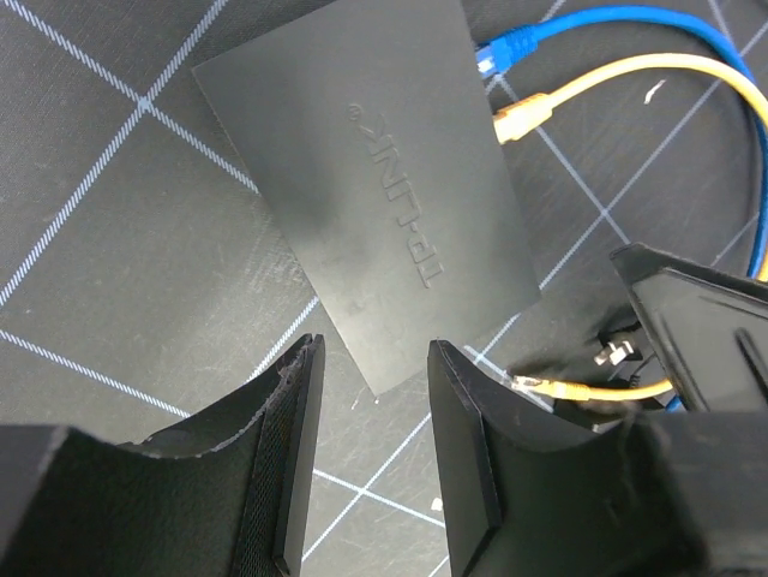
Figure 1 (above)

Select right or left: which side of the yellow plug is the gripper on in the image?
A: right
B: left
B

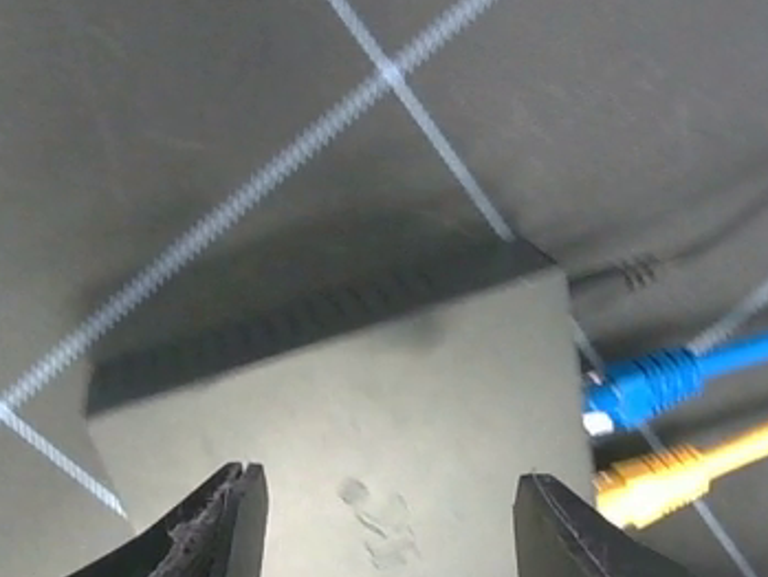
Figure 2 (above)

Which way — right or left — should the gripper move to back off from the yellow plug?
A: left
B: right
A

